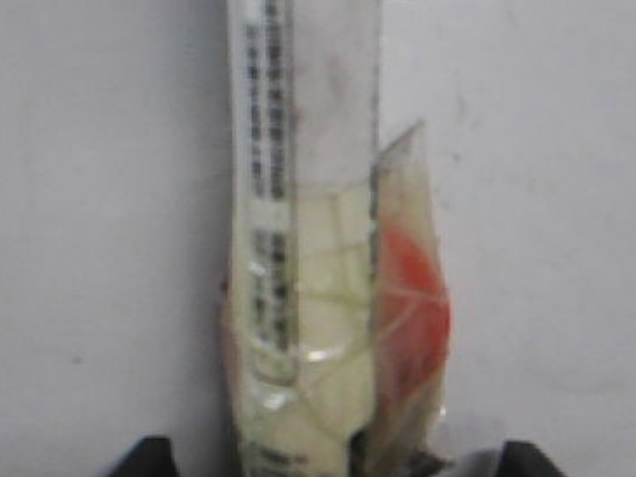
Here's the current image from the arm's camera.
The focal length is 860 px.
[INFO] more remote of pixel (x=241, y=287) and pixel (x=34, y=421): pixel (x=34, y=421)
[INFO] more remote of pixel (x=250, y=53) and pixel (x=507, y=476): pixel (x=507, y=476)
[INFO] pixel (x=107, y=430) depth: 119 mm
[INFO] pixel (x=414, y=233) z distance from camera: 109 mm
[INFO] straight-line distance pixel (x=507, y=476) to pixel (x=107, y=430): 54 mm
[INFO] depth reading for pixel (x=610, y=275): 119 mm
